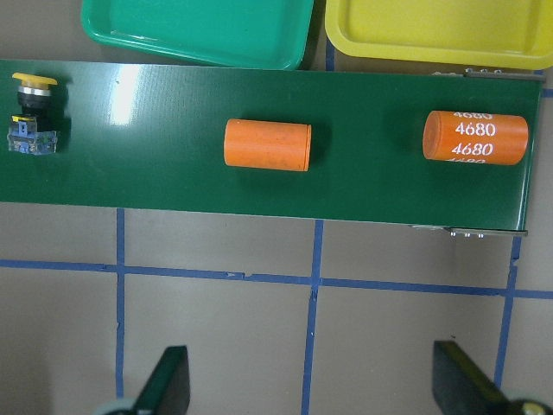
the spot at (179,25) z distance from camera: 0.465 meters
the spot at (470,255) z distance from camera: 0.485 meters
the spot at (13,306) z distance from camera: 0.523 meters
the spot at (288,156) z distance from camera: 0.374 meters
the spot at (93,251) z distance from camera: 0.507 meters
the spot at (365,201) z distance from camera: 0.410 meters
